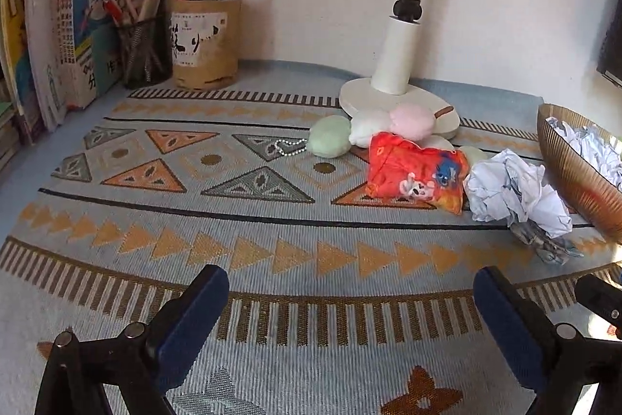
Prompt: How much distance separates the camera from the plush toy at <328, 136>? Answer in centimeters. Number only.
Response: 24.7

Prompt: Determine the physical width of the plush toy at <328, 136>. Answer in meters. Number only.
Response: 0.035

